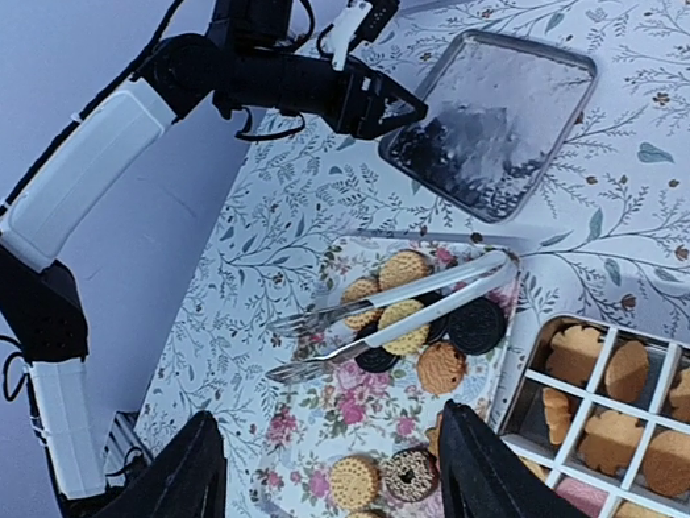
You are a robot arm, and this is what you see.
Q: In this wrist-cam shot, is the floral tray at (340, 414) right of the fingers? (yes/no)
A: yes
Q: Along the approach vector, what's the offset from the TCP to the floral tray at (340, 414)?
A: ~19.7 cm
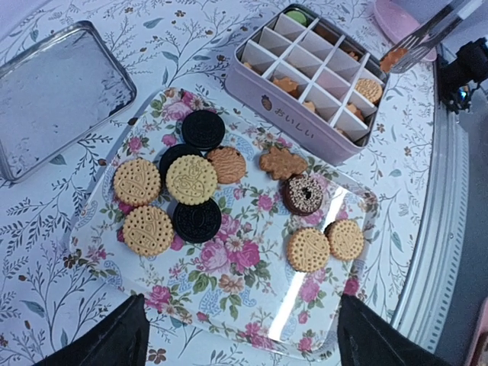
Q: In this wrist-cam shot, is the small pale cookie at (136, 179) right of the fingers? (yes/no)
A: no
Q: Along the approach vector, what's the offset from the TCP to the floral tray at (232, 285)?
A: ~10.9 cm
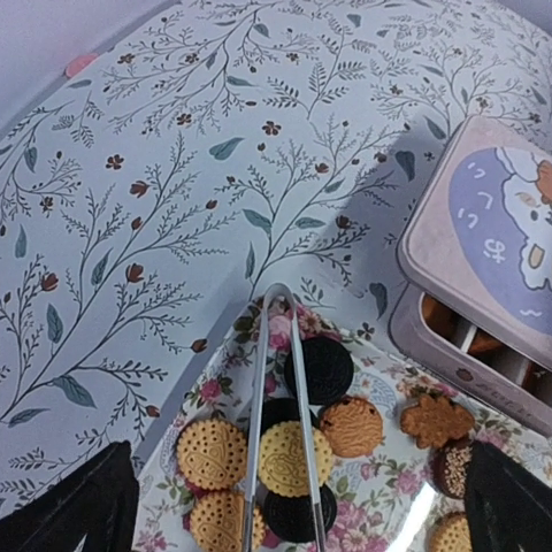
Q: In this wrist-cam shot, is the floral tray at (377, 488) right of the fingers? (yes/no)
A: yes
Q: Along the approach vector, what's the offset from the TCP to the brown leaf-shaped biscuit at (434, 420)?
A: ~11.5 cm
